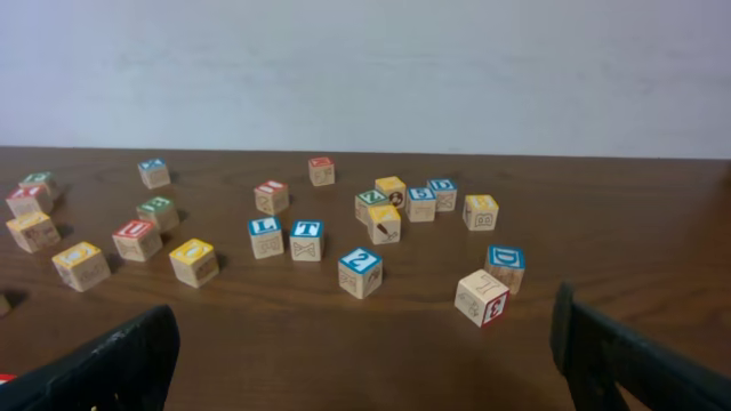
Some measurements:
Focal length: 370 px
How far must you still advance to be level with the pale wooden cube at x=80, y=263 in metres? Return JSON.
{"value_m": 0.209}

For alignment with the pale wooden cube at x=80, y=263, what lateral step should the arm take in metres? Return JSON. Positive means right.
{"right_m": -0.259}

